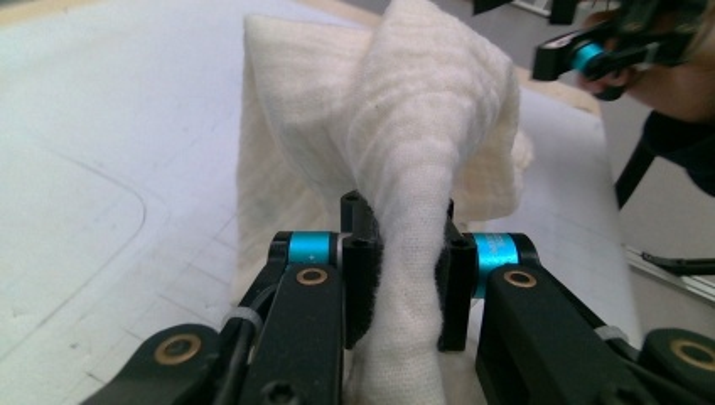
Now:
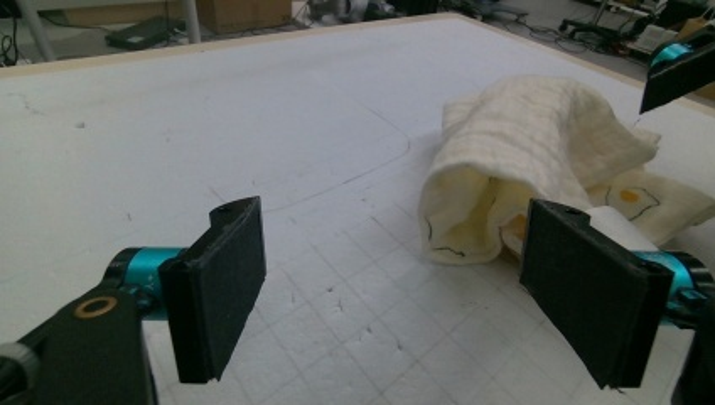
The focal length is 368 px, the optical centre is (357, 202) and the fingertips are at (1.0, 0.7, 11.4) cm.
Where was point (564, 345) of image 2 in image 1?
out of view
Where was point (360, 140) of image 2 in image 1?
[65, 229]
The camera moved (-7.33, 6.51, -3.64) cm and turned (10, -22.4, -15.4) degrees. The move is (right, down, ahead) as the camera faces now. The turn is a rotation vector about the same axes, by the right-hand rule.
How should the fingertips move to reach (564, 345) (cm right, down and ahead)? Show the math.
Same point in image 1: out of view, so can't triangulate
Estimated depth ≈ 16.0 cm
Right of the camera = (x - centre x) * depth / focal length = (564 - 357) * 16.0 / 368 = 9.0 cm
Down from the camera = (y - centre y) * depth / focal length = (345 - 202) * 16.0 / 368 = 6.2 cm
From the fingertips = (right, down, depth) - fingertips = (9.0, 6.2, 16.0) - (1.0, 0.7, 11.4) = (8.0, 5.5, 4.6) cm
Between the fingers? no
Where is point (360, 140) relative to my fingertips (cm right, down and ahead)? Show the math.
Same point in image 1: (65, 229)
Lens distortion: small
With the camera's turn undone = (65, 229) rotated by (-10, 22.4, 15.4) degrees = (243, 235)
Disparity in x = 243 - 360 = -117 px
Pixels from centre = 243 - 357 = -114 px
Depth = (focal length * move right - pixels from centre * move ahead) / disparity = (368 * (-7.33) - (-114) * (-3.64)) / (-117) = (-2697.44 - 414.96) / (-117) = -3112.4 / (-117) = 26.6 cm
Right of the camera = (x - centre x) * depth / focal length = (360 - 357) * 26.6 / 368 = 0.2 cm
Down from the camera = (y - centre y) * depth / focal length = (140 - 202) * 26.6 / 368 = -4.5 cm
From the fingertips = (right, down, depth) - fingertips = (0.2, -4.5, 26.6) - (1.0, 0.7, 11.4) = (-0.8, -5.2, 15.2) cm
Between the fingers? no
